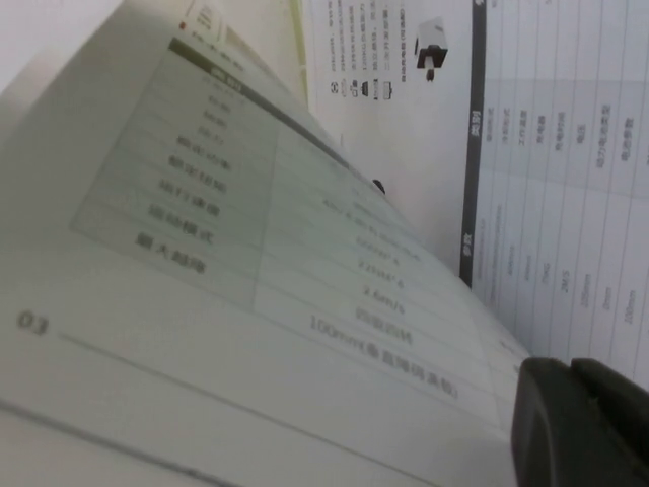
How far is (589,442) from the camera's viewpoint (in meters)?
0.071

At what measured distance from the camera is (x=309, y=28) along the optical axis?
36.6 centimetres

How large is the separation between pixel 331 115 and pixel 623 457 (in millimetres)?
322

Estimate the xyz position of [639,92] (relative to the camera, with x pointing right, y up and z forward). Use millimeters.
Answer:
(100, 50, 194)

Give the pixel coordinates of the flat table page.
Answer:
(569,152)

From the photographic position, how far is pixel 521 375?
108 millimetres

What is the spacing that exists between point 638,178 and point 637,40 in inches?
1.69

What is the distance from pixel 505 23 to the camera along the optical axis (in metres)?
0.238

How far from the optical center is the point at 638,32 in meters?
0.191

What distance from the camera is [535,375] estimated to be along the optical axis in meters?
0.100

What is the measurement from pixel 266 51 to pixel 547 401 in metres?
0.310

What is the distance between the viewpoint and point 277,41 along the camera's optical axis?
359 millimetres

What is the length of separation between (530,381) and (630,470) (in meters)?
0.039

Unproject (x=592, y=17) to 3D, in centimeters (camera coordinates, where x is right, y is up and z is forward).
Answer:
(9.0, 7.8, 20.4)

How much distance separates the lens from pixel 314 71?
370 millimetres
